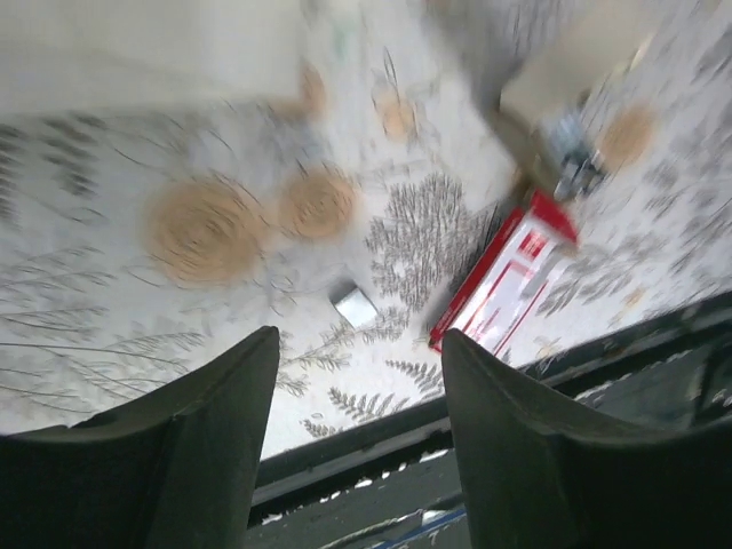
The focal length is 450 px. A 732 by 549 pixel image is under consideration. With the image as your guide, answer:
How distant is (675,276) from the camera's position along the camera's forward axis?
0.259 meters

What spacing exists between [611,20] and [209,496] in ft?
0.434

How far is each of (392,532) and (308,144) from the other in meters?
0.232

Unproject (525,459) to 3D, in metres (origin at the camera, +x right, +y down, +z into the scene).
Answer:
(0.025, 0.028, 0.070)

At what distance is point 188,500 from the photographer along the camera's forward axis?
0.074 m

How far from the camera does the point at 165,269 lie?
0.508 ft

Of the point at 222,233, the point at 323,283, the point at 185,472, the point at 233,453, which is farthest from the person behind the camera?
the point at 323,283

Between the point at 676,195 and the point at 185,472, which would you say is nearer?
the point at 185,472

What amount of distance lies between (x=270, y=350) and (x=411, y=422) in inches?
5.03

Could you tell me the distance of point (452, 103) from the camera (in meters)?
0.166

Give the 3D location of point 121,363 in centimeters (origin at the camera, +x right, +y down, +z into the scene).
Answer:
(-9.2, 3.1, 16.4)

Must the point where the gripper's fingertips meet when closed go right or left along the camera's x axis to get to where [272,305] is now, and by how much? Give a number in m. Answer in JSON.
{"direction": "left", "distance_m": 0.034}

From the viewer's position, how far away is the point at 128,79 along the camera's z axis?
11.7cm

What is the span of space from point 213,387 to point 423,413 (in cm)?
16.5

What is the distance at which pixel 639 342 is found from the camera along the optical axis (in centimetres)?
27.9

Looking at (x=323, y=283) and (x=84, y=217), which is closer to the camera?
(x=84, y=217)

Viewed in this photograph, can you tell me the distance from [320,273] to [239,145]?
0.057 metres

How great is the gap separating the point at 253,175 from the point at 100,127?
1.84 inches

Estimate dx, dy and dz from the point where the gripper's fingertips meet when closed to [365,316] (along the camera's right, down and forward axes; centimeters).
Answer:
(0.2, -0.3, 4.4)

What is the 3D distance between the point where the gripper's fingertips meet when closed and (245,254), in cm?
5.2

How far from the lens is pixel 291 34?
0.394ft

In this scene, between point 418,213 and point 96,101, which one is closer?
point 96,101

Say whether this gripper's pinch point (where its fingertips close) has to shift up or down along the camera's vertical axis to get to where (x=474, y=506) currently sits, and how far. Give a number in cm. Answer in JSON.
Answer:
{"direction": "down", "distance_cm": 3.4}

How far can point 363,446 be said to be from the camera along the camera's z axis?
0.232 metres

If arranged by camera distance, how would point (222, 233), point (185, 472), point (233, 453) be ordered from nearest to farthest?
point (185, 472) → point (233, 453) → point (222, 233)

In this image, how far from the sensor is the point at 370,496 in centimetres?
24.5

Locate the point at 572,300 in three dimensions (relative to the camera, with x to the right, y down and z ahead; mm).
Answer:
(108, 10, 236)
